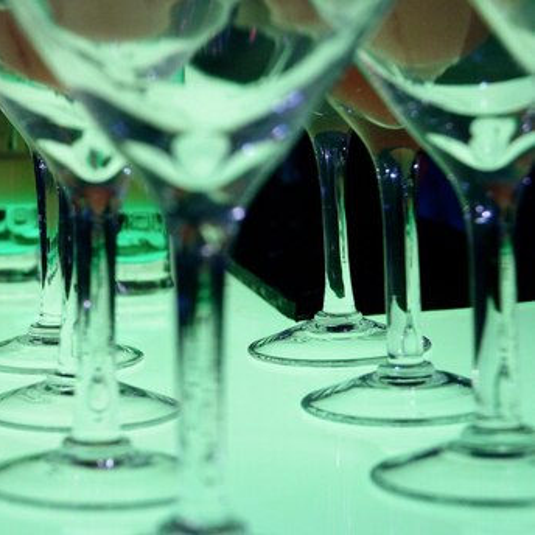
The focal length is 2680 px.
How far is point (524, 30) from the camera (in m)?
0.682
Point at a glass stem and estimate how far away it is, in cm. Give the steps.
Position in the image: (201, 370)
Edges: (195, 221), (201, 529)
Apparent size = √((201 − 195)² + (529 − 221)²) = 308 px
True size ≈ 7.1 cm
Distance from the camera = focal length × true size / apparent size = 2680 × 7.1 / 308 = 61.8 cm
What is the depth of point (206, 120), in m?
0.601
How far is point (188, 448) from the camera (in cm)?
61.1
